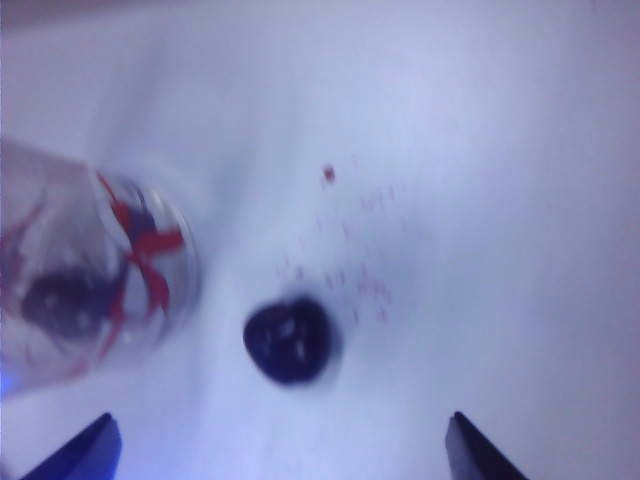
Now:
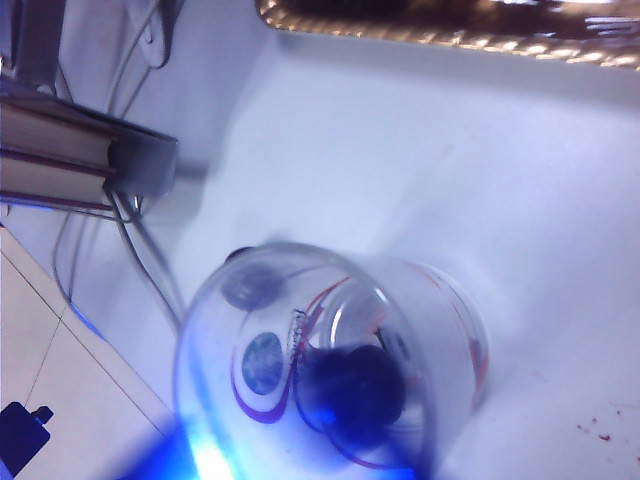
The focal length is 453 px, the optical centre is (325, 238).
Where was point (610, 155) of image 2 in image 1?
[236, 32]
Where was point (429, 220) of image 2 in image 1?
[120, 143]
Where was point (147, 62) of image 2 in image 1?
out of view
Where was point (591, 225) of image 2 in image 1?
[239, 95]
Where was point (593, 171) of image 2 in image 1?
[228, 50]
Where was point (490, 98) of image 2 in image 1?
[140, 20]
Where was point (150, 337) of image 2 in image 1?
out of view
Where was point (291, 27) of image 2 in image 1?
out of view
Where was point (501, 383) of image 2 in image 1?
[212, 265]
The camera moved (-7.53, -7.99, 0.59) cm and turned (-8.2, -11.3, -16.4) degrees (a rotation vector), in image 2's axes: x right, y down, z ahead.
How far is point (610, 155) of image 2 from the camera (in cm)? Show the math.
Same point in image 1: (236, 32)
Lens distortion: small
With the camera's turn undone = (236, 32) rotated by (8.2, 11.3, 16.4) degrees = (398, -55)
Shift in x = 398 - 610 = -212 px
Pixels from centre = 398 - 325 = 73 px
Depth = (focal length · move right - pixels from centre · move ahead) / shift = (453 · (-7.53) - 73 · 0.59) / (-212) = (-3411.09 - 43.07) / (-212) = -3454.16 / (-212) = 16.3 cm
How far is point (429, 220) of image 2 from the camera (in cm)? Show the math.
Same point in image 1: (120, 143)
Lens distortion: small
With the camera's turn undone = (120, 143) rotated by (8.2, 11.3, 16.4) degrees = (255, 40)
Shift in y = 40 - 220 = -180 px
Pixels from centre = 40 - 238 = -198 px
Depth = (focal length · move down - pixels from centre · move ahead) / shift = (453 · (-7.99) - (-198) · 0.59) / (-180) = (-3619.47 - (-116.82)) / (-180) = -3502.65 / (-180) = 19.5 cm
